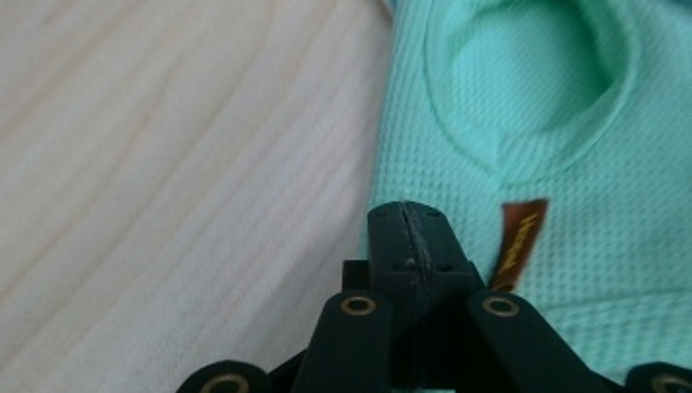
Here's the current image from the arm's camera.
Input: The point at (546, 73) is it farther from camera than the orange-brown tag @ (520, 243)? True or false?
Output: true
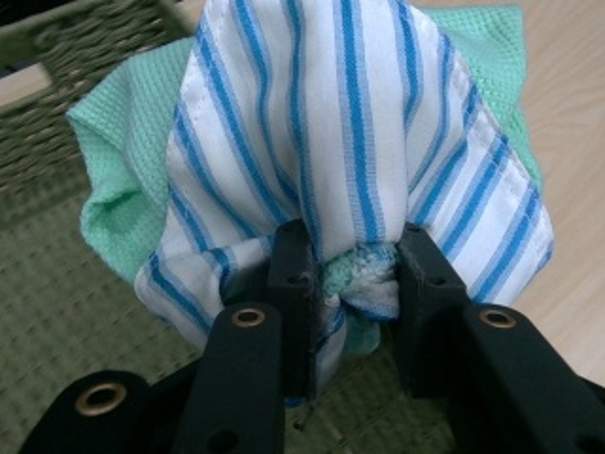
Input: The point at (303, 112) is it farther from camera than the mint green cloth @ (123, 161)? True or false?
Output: false
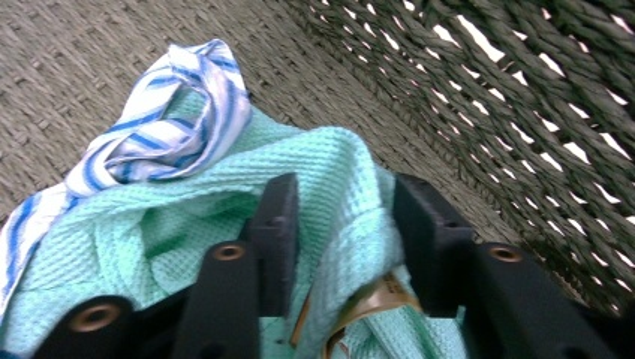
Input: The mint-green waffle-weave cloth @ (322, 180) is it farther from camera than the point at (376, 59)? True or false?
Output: false
